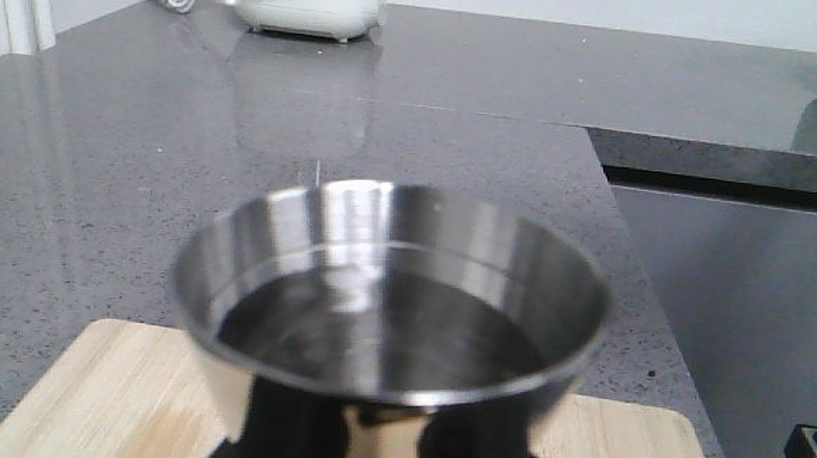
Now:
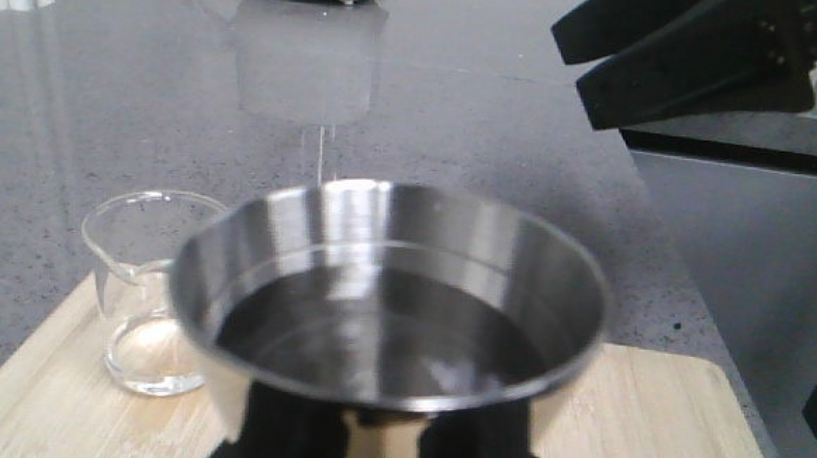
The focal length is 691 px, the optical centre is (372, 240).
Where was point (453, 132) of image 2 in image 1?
[441, 174]
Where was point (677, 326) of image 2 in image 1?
[651, 374]
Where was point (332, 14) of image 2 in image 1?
[327, 52]
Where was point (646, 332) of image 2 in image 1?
[621, 380]
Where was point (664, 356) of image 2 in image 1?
[634, 408]
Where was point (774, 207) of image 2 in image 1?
[760, 239]
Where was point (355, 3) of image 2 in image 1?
[349, 41]
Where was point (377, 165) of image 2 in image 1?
hidden
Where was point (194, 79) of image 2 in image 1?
[190, 123]
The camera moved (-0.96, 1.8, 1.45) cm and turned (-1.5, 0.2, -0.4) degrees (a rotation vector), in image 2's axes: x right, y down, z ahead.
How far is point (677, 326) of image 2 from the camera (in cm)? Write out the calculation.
Match in image 1: (651, 374)
Lens distortion: small
Corrected for the turn = (651, 374) rotated by (1.5, -0.2, 0.4) degrees = (646, 357)
Shift in x = 646 − 677 = -31 px
Pixels from centre = 646 − 372 = 274 px
Depth = (focal length × move right − pixels from centre × move ahead) / shift = (691 × (-0.96) − 274 × 1.45) / (-31) = (-663.36 − 397.3) / (-31) = -1060.66 / (-31) = 34.2 cm
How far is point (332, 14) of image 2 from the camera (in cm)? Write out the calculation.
Match in image 1: (327, 52)
Lens distortion: small
Corrected for the turn = (327, 52) rotated by (1.5, -0.2, 0.4) degrees = (326, 32)
Shift in y = 32 − 14 = 18 px
Pixels from centre = 32 − 240 = -208 px
Depth = (focal length × move down − pixels from centre × move ahead) / shift = (691 × 1.8 − (-208) × 1.45) / 18 = (1243.8 − (-301.6)) / 18 = 1545.4 / 18 = 85.9 cm
